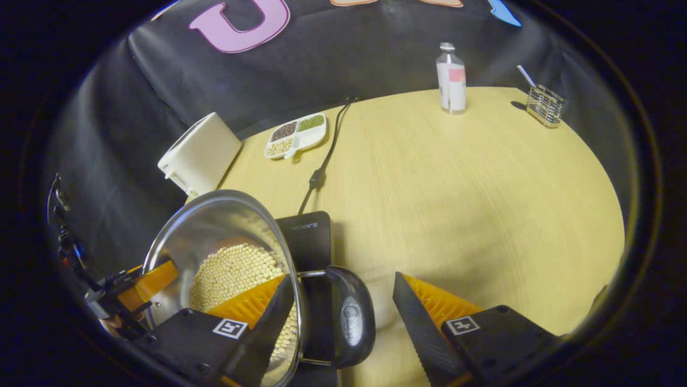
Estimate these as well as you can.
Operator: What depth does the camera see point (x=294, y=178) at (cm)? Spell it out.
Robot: Thirty-six centimetres
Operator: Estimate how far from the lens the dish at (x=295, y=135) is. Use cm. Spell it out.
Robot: Forty-four centimetres
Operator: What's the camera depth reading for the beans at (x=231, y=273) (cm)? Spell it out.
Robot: Twenty centimetres
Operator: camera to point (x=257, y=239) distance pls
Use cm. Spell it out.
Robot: Twenty-one centimetres
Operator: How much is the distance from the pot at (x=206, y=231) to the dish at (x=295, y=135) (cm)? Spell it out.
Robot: Thirty-two centimetres
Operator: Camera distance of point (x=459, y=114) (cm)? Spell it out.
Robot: Thirty-six centimetres
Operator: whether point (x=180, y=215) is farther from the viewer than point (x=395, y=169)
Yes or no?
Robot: No
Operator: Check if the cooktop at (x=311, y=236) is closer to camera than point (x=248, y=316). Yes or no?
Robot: No
